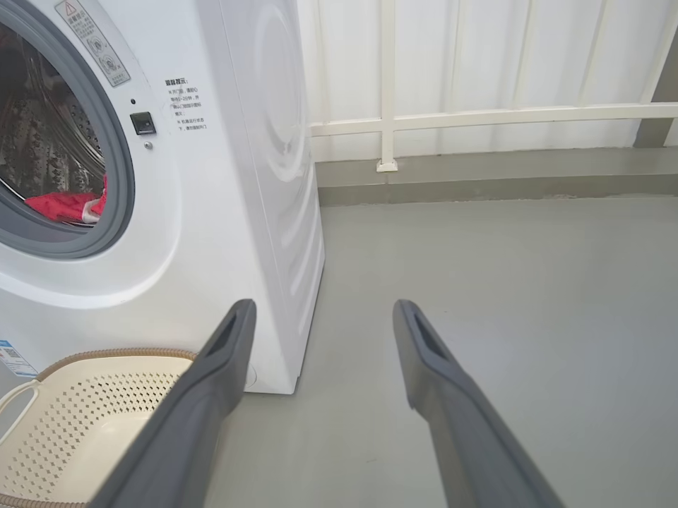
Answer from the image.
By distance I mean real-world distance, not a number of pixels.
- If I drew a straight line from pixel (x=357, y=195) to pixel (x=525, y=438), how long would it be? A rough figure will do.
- 0.77 meters.
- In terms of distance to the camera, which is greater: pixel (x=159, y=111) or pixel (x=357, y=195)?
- Pixel (x=357, y=195).
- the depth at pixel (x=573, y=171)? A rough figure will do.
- 1.02 meters.
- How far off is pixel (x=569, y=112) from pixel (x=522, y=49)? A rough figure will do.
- 0.23 meters.
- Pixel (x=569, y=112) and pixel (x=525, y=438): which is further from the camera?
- Pixel (x=569, y=112).
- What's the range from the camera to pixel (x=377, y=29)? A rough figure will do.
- 0.95 meters.
